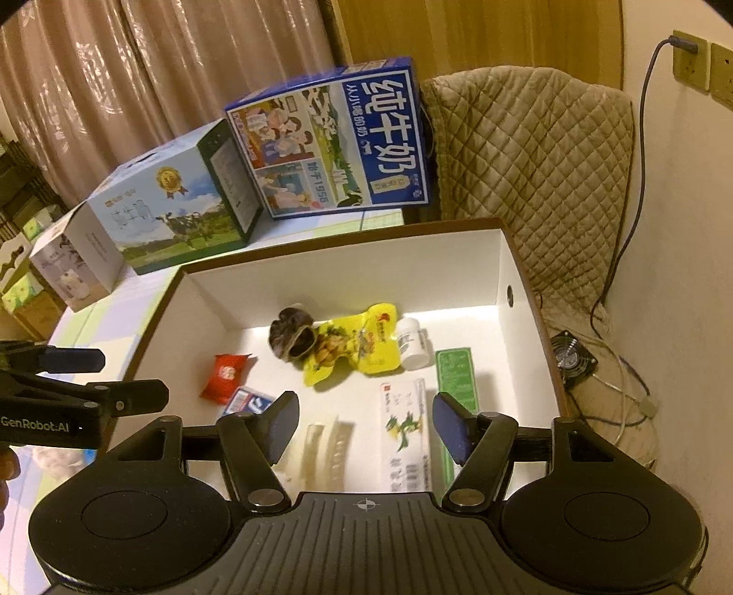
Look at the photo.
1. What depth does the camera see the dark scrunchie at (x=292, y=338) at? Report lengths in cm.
34.1 cm
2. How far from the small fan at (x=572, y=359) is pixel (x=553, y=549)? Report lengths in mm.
680 mm
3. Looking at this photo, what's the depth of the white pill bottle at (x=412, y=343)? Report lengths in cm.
32.5 cm
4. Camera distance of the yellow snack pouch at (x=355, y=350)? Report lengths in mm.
347 mm
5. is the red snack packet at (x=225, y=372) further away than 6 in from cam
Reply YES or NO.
YES
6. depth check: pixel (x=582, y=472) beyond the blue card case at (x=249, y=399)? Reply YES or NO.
NO
